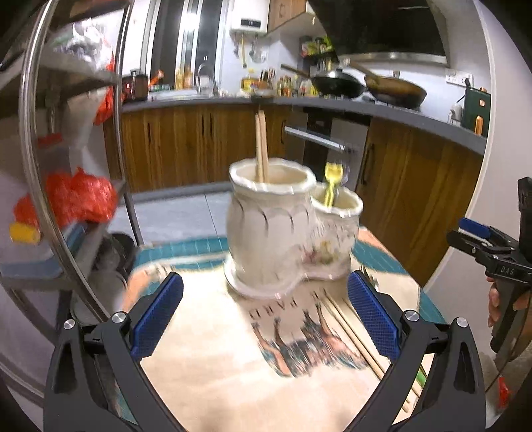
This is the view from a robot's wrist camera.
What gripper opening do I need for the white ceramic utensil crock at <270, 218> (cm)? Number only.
8.5
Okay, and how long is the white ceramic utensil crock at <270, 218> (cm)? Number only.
16.5
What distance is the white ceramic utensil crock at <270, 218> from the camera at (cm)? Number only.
17.9
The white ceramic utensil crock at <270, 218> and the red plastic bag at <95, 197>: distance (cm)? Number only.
53.9
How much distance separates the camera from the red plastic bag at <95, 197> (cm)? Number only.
42.7
